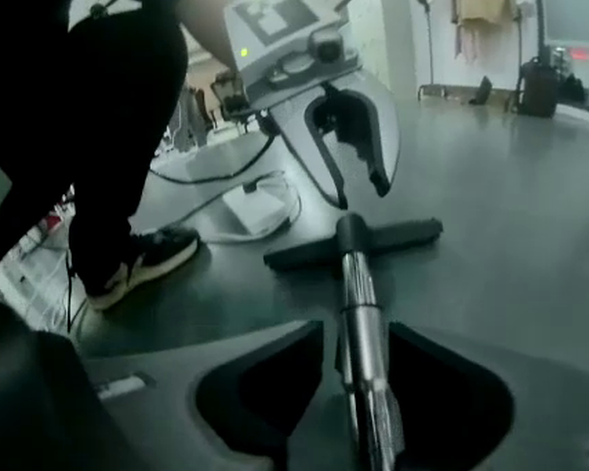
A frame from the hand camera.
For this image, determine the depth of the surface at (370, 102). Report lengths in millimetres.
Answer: 144 millimetres.
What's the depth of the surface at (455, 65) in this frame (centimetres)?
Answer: 131.2 centimetres.
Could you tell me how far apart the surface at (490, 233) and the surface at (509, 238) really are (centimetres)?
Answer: 3.4 centimetres.
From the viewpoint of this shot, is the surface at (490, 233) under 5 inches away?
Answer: No.
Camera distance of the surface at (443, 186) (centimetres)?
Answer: 37.5 centimetres.
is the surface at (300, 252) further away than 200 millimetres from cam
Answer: Yes.
